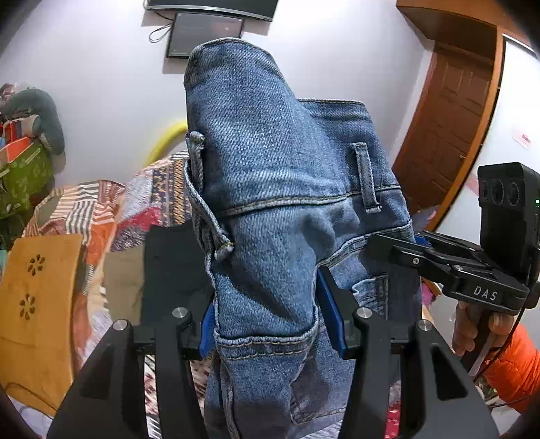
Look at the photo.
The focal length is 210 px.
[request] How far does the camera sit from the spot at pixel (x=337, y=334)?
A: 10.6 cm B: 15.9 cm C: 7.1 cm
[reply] C: 7.1 cm
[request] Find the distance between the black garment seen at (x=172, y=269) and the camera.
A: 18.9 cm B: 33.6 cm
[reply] B: 33.6 cm
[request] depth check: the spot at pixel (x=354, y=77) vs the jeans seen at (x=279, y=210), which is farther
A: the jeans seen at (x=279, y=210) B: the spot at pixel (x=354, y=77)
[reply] B: the spot at pixel (x=354, y=77)
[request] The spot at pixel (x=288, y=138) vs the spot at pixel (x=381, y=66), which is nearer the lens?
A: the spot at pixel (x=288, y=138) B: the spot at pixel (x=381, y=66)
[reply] A: the spot at pixel (x=288, y=138)
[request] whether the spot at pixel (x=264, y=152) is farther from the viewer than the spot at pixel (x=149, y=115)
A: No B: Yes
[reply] A: No
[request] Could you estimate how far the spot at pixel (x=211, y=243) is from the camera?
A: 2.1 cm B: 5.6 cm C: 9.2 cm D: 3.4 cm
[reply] C: 9.2 cm
